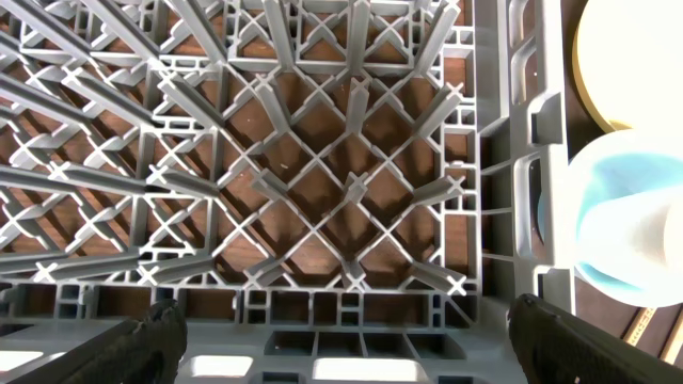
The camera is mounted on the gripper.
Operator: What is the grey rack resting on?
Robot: The grey rack is on a brown surface.
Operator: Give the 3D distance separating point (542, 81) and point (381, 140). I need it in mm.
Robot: 121
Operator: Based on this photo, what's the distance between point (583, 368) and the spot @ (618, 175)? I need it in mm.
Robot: 249
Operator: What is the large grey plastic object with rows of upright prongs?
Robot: A dish rack
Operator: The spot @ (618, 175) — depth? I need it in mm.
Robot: 252
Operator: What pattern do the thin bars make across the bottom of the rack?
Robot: A criss-cross diamond lattice
